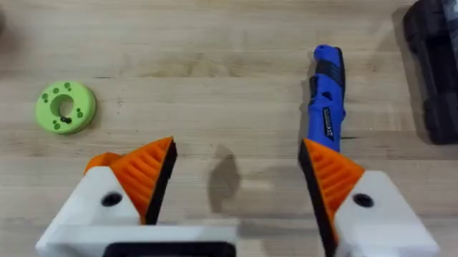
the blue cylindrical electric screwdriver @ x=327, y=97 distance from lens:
0.40 meters
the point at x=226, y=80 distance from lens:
0.44 meters
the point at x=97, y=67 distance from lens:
0.45 meters
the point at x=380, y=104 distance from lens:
0.43 meters
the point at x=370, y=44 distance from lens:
0.45 meters
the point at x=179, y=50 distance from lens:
0.46 meters
